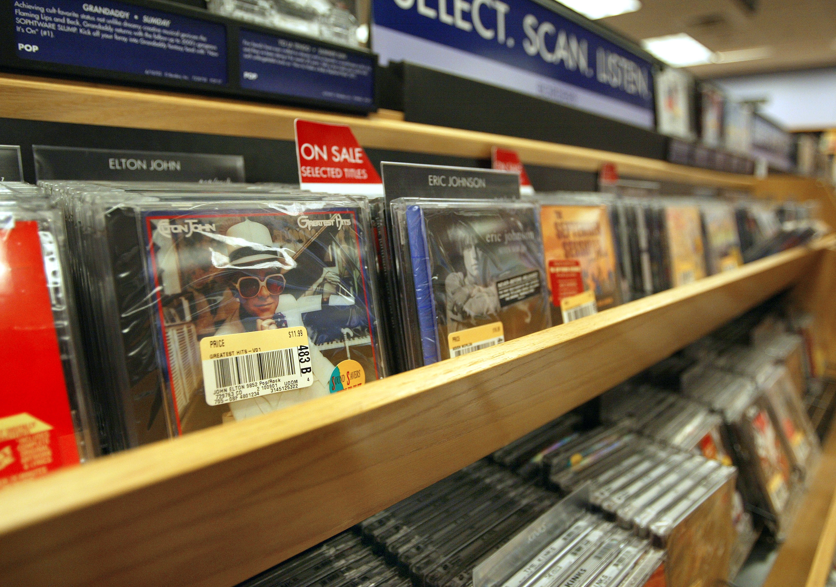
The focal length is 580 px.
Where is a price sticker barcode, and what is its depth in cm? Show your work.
Pixel: (255, 364)
Opposite edges: (203, 374), (309, 354)
Size in the image = sqrt((309 - 203)^2 + (374 - 354)^2) = 108 px
True size: about 5.0 cm
Depth = focal length * true size / size in the image = 580 * 5.0 / 108 = 26.9 cm
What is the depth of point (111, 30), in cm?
32.2
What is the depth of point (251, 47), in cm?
37.1
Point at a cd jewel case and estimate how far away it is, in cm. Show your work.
Pixel: (216, 298)
Opposite edges: (81, 305), (374, 295)
Size in the image = sqrt((374 - 81)^2 + (305 - 295)^2) = 293 px
True size: about 13.6 cm
Depth = focal length * true size / size in the image = 580 * 13.6 / 293 = 26.9 cm
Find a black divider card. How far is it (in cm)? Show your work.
Pixel: (134, 165)
Opposite edges: (35, 161), (242, 168)
Size in the image = sqrt((242 - 35)^2 + (168 - 161)^2) = 207 px
True size: about 12.5 cm
Depth = focal length * true size / size in the image = 580 * 12.5 / 207 = 35.0 cm
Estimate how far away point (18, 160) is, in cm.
31.8
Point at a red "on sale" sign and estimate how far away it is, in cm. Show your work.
Pixel: (333, 160)
Opposite edges: (294, 125), (382, 192)
Size in the image = sqrt((382 - 294)^2 + (192 - 125)^2) = 111 px
True size: about 7.8 cm
Depth = focal length * true size / size in the image = 580 * 7.8 / 111 = 40.8 cm
